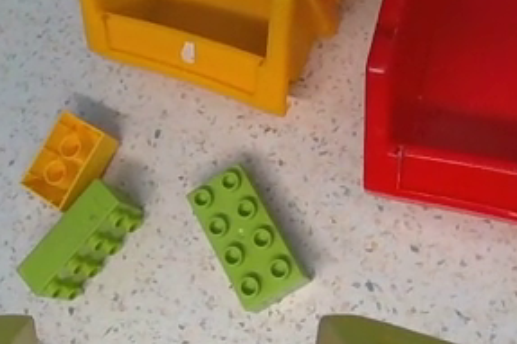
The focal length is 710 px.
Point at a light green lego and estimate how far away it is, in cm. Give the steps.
Location: (263, 271)
Edges: (210, 182), (279, 298)
Size in the image = sqrt((279 - 210)^2 + (298 - 182)^2) = 135 px
True size ≈ 6.4 cm
Depth = focal length * true size / size in the image = 710 * 6.4 / 135 = 33.7 cm
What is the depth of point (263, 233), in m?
0.33
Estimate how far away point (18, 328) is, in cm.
8.4
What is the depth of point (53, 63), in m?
0.43
